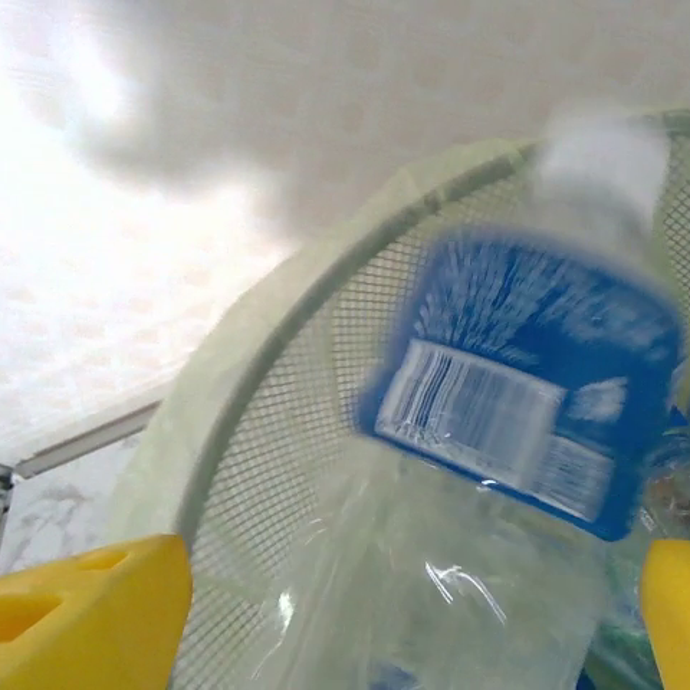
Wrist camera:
What is the separation between the fingertips and the bin at (240, 381) (cm)? Reply in plain English.
Approximately 11.3 cm.
